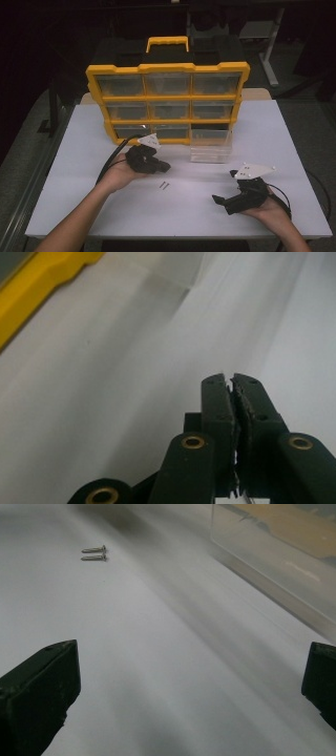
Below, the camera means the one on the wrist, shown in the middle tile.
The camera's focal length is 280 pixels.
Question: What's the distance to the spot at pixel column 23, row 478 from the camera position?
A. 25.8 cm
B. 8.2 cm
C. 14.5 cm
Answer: C

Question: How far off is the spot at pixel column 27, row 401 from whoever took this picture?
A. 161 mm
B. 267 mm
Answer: A

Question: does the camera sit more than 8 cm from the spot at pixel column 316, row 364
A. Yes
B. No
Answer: A

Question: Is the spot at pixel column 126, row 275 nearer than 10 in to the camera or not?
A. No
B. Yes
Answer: B

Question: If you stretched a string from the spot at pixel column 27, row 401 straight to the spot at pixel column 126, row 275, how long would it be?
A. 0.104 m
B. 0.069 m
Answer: A

